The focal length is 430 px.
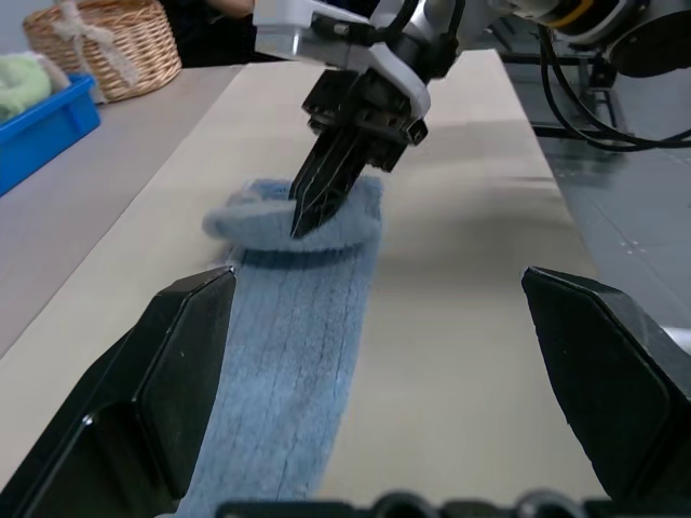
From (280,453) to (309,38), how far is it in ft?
0.70

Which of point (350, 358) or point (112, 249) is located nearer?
point (350, 358)

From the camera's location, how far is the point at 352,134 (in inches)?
10.32

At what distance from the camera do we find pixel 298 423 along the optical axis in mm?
216

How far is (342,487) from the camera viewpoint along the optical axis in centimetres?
19.3

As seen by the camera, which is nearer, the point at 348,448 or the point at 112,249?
the point at 348,448

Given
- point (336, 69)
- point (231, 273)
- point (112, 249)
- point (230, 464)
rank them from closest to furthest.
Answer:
point (231, 273)
point (230, 464)
point (336, 69)
point (112, 249)

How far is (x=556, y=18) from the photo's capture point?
0.850 feet

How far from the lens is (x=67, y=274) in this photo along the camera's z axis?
0.33 meters

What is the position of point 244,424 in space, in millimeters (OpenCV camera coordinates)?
(-50, 82, 215)

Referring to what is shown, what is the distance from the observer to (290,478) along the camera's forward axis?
0.644 ft

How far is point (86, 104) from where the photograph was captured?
0.53 meters

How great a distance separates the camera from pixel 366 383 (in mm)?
231

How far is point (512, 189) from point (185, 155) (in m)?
0.33

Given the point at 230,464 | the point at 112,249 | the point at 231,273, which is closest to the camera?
the point at 231,273

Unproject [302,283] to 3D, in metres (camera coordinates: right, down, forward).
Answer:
(-0.027, 0.014, 0.286)

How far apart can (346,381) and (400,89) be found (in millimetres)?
167

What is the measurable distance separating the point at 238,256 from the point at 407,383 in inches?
6.05

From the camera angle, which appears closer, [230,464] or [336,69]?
[230,464]

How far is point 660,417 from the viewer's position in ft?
0.20

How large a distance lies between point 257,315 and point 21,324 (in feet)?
0.57

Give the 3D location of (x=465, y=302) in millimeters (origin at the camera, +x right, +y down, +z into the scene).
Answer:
(76, 25, 265)

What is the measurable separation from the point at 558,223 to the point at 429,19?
0.558 ft
